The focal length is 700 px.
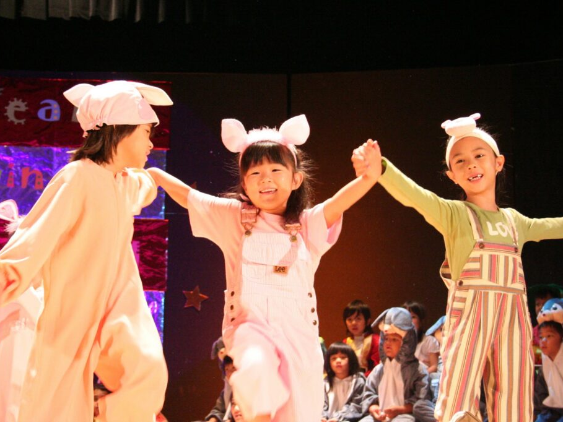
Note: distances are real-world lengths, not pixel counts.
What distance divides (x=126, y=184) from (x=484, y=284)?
156 cm

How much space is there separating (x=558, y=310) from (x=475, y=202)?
1.93 metres

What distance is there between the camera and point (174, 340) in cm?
579

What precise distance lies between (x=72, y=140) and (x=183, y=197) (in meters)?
3.36

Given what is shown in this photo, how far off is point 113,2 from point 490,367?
378 centimetres

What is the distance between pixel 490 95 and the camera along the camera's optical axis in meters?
5.60

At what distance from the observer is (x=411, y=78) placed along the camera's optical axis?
5.75 meters

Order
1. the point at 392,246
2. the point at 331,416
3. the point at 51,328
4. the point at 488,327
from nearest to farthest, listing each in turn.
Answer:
1. the point at 51,328
2. the point at 488,327
3. the point at 331,416
4. the point at 392,246

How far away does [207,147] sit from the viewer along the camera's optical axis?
5.95m

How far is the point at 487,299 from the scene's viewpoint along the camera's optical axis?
2.99 m

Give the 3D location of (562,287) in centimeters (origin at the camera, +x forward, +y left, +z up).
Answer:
(537, -216, -59)

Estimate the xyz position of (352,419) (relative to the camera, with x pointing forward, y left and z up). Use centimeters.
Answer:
(458, -47, -137)

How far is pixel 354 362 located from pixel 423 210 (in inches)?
80.1

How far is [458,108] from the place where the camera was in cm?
566

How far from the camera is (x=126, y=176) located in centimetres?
271

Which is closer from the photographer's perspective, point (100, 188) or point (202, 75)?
point (100, 188)

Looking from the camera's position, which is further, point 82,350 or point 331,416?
point 331,416

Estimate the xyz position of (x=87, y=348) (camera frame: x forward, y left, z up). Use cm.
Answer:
(237, 66, -46)

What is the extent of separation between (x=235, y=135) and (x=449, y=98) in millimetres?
3210

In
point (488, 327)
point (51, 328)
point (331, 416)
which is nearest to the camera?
point (51, 328)

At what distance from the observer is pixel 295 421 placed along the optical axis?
2.53 m

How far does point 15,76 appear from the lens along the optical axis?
19.5 ft
